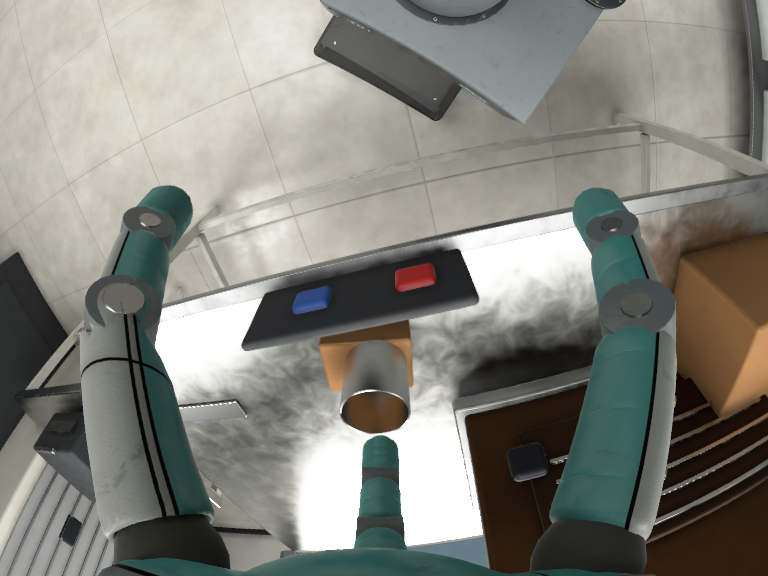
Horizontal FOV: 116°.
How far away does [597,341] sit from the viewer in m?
0.731

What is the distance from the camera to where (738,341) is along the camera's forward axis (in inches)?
17.90

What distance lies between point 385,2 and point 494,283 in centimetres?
48.3

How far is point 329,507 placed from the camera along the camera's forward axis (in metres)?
1.107

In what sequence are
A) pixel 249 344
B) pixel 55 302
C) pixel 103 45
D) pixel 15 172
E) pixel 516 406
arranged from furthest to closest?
pixel 55 302, pixel 15 172, pixel 103 45, pixel 516 406, pixel 249 344

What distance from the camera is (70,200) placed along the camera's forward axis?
1.428 metres

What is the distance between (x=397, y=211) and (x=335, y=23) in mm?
780

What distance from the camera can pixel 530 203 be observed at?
148.5 cm

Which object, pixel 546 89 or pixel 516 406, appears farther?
pixel 516 406

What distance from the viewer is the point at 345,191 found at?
1467mm

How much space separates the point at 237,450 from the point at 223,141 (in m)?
1.140

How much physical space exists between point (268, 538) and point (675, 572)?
154.24 inches

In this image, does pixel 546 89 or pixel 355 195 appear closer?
pixel 546 89

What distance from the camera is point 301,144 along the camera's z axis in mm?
1364

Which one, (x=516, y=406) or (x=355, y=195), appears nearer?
(x=516, y=406)

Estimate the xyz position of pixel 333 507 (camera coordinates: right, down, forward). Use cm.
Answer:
(-16.8, 73.0, 110.6)

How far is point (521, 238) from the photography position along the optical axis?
59.5 centimetres

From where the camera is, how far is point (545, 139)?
1.136m

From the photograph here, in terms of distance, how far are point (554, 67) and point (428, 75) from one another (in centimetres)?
72.7

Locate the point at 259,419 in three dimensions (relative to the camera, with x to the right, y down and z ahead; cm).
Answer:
(-30.5, 32.3, 85.6)

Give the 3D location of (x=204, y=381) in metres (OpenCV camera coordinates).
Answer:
(-0.416, 0.217, 0.791)

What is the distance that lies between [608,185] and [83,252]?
8.620 ft

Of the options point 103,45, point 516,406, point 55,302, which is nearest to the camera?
point 516,406
